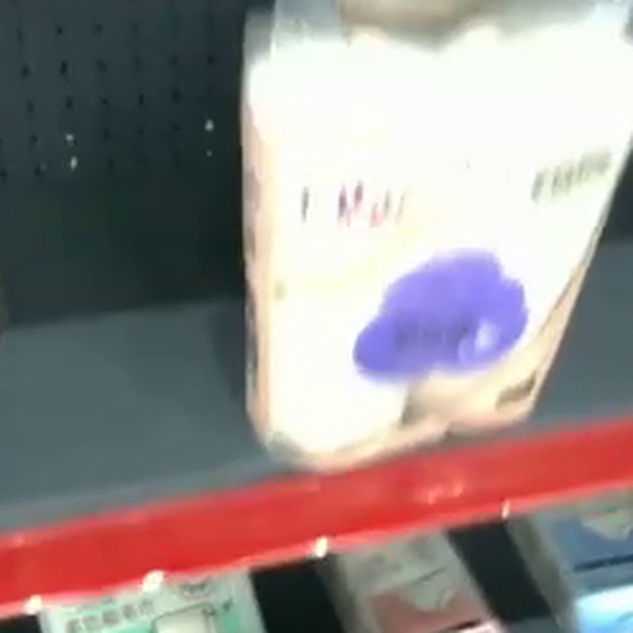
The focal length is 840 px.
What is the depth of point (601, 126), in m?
0.308
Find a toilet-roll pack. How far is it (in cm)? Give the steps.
Position in the image: (442, 243)
Opposite edges: (244, 169), (627, 160)
Size in the image = √((627 - 244)² + (169 - 160)²) = 383 px
Real size ≈ 14.9 cm
Distance from the camera = focal length · real size / size in the image = 840 · 14.9 / 383 = 32.7 cm
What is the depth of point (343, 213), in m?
0.302
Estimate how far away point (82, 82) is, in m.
0.557
